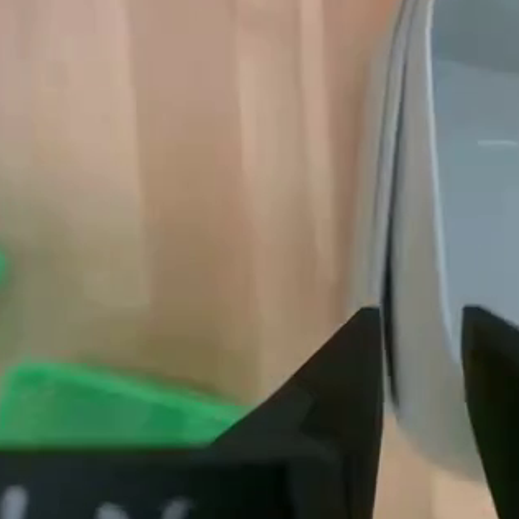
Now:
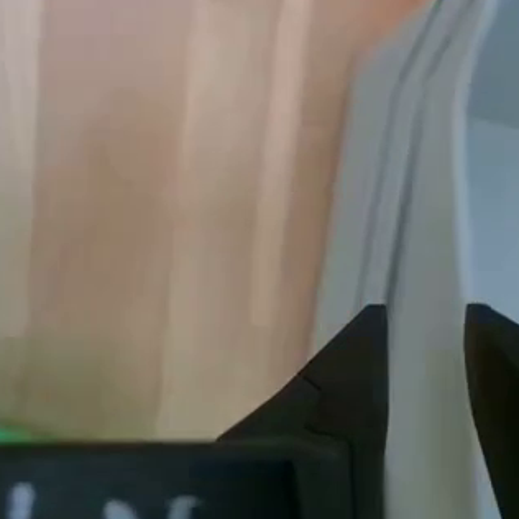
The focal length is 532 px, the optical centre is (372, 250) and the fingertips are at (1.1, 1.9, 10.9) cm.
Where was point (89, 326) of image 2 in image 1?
[194, 299]
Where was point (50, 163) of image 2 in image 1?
[150, 182]
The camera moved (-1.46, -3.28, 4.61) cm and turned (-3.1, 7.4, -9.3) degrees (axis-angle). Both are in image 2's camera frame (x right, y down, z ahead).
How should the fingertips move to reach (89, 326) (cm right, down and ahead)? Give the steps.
In image 1: (194, 299)
Lens distortion: small
With the camera's turn undone = (194, 299) rotated by (3.1, -7.4, 9.3) degrees = (111, 235)
Disparity in y = 235 - 326 = -91 px
Pixels from centre = 235 - 250 = -15 px
Depth = (focal length * move down - pixels from centre * move ahead) / disparity = (532 * (-3.28) - (-15) * 4.61) / (-91) = (-1744.96 - (-69.15)) / (-91) = -1675.81 / (-91) = 18.4 cm
Right of the camera = (x - centre x) * depth / focal length = (89 - 372) * 18.4 / 532 = -9.8 cm
Down from the camera = (y - centre y) * depth / focal length = (326 - 250) * 18.4 / 532 = 2.6 cm
From the fingertips = (right, down, depth) - fingertips = (-9.8, 2.6, 18.4) - (1.1, 1.9, 10.9) = (-10.9, 0.7, 7.5) cm
Is that point where the fingertips would close? no
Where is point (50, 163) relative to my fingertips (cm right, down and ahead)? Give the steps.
In image 1: (150, 182)
Lens distortion: small
With the camera's turn undone = (150, 182) rotated by (3.1, -7.4, 9.3) degrees = (79, 104)
Disparity in y = 104 - 163 = -59 px
Pixels from centre = 104 - 250 = -146 px
Depth = (focal length * move down - pixels from centre * move ahead) / disparity = (532 * (-3.28) - (-146) * 4.61) / (-59) = (-1744.96 - (-673.06)) / (-59) = -1071.9 / (-59) = 18.2 cm
Right of the camera: about -11.2 cm
Down from the camera: about -3.0 cm
From the fingertips = (right, down, depth) - fingertips = (-11.2, -3.0, 18.2) - (1.1, 1.9, 10.9) = (-12.3, -4.9, 7.3) cm
Is that point where the fingertips would close? no
